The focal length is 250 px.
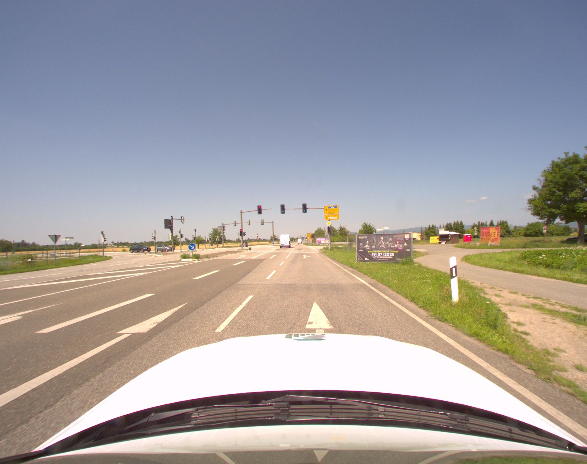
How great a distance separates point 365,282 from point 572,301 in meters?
5.15

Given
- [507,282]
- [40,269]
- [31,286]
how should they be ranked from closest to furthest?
[507,282]
[31,286]
[40,269]

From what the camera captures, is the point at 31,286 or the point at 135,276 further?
the point at 135,276

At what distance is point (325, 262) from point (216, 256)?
1171 centimetres

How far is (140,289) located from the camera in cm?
825

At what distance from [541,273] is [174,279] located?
594 inches

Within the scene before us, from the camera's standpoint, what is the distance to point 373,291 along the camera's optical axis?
7.19 metres

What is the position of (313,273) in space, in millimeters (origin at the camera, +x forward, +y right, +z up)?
(11425, 977, -1928)

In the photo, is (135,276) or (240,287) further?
(135,276)

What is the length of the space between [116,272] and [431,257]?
74.7ft

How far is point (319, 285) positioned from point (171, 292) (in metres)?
4.65

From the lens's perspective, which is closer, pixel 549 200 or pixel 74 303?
pixel 74 303

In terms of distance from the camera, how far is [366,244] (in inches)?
628

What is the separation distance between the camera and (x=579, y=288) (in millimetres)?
7082

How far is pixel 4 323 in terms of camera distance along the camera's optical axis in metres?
4.88

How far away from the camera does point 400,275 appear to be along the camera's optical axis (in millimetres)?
9879

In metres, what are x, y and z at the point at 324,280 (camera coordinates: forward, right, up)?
(9.57, 1.23, -1.86)

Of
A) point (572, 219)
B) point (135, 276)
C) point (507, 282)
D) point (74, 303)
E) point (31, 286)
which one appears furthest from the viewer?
point (572, 219)

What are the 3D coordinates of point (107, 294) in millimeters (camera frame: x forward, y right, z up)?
(7487, -5509, -1842)

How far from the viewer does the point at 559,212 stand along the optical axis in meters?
28.6

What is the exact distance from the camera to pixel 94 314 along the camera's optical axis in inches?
214

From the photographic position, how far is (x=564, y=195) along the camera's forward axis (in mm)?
30793

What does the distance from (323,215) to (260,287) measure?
28217mm
